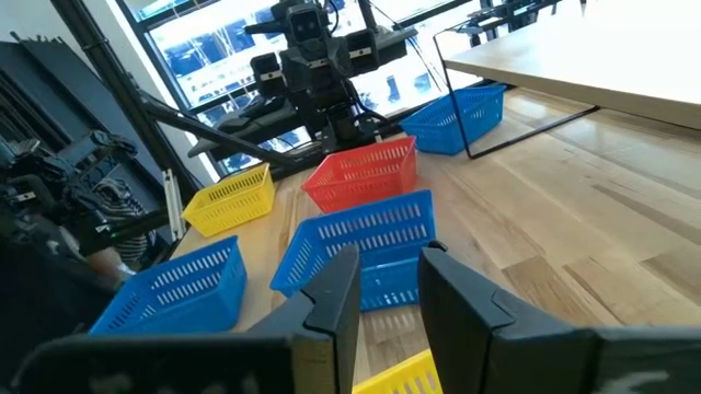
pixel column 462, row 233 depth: 378 mm.
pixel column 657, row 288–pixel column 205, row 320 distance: 386 mm.
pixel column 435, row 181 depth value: 498 mm.
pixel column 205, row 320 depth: 359 mm.
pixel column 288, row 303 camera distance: 69 mm.
